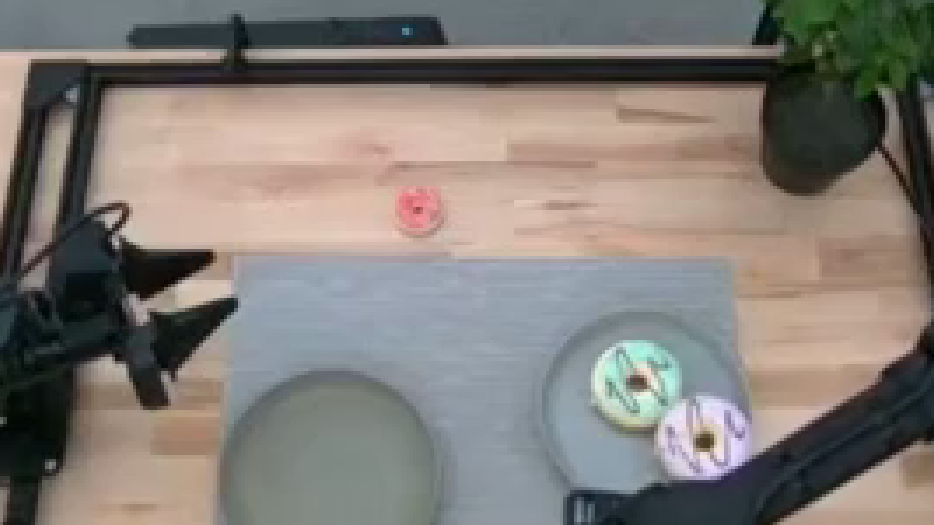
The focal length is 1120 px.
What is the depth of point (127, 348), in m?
0.832
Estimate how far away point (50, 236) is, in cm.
86.2
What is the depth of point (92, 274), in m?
0.835
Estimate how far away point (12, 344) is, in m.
0.806
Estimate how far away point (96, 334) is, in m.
0.868
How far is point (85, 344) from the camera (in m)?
0.867
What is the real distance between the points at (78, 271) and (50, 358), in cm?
8.2
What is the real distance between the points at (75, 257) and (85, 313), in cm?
4.7
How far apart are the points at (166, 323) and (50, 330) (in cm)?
8.5
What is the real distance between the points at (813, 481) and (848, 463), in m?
0.023
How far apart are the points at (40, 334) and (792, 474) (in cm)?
56.1
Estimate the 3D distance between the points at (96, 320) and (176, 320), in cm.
6.0
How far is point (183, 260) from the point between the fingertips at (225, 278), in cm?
4.1
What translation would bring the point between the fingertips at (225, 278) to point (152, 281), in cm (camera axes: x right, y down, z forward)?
-6.5, 0.4, 1.3
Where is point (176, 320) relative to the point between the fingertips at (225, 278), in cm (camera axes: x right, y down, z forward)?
-2.6, 3.0, -5.4
